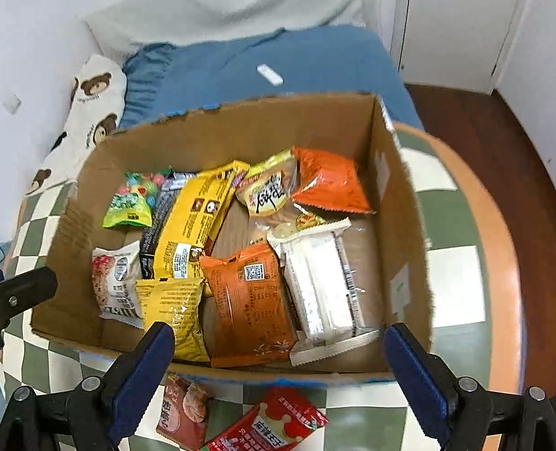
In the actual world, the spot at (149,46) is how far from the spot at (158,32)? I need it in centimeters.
I'd say 9.8 centimeters.
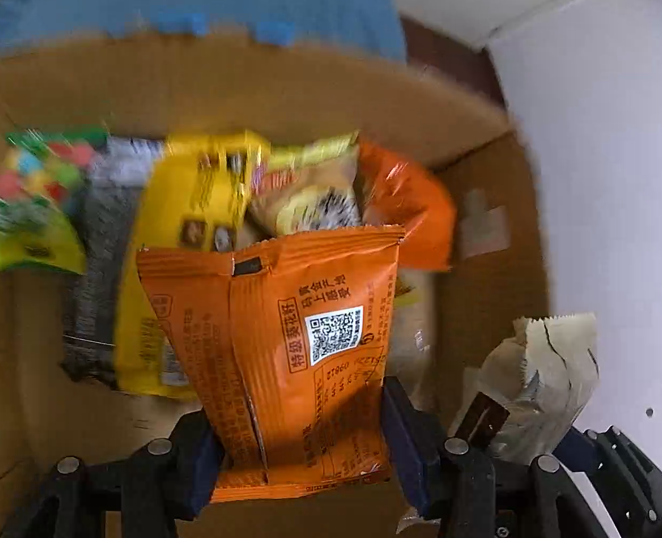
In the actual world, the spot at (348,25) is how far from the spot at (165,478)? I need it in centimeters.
I'd say 86.1 centimeters.
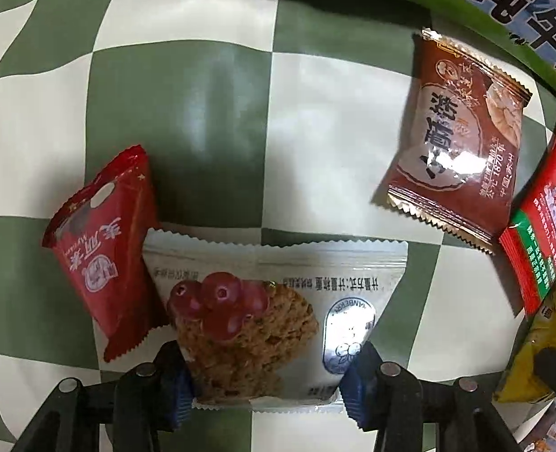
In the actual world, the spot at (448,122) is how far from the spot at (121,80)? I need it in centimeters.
I'd say 14.0 centimeters.
